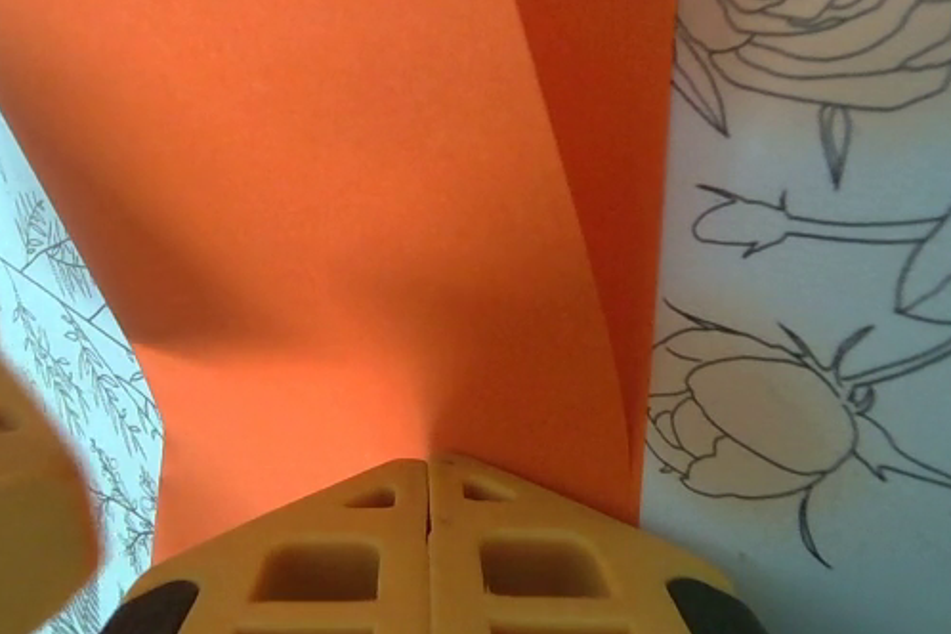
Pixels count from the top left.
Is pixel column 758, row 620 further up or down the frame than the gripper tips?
Down
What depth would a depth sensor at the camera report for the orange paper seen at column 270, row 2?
About 7.8 cm
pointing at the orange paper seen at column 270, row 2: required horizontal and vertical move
Left 1.7 cm, up 5.8 cm
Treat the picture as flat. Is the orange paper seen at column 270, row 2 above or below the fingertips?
Above
